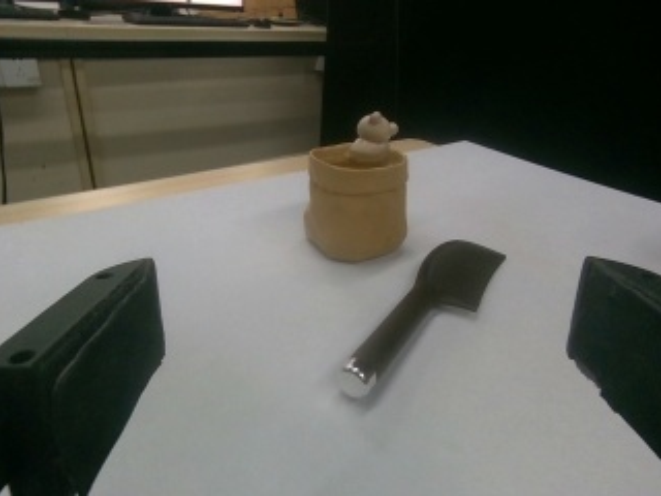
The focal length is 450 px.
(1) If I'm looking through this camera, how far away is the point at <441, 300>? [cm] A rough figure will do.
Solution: 31
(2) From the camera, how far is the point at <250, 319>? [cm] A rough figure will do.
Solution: 29
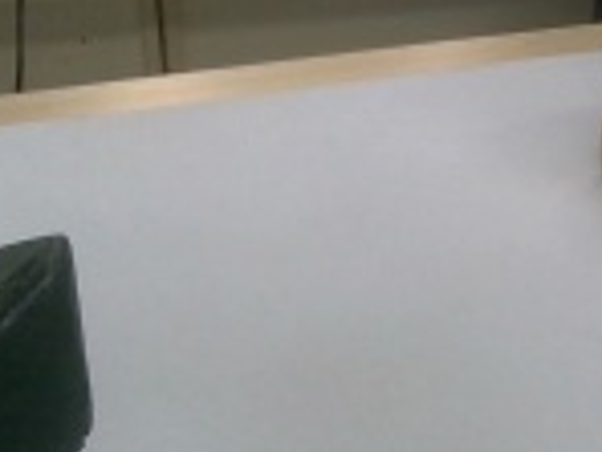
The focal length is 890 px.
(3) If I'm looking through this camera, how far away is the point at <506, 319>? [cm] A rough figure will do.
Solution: 28
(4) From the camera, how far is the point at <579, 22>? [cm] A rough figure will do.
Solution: 183
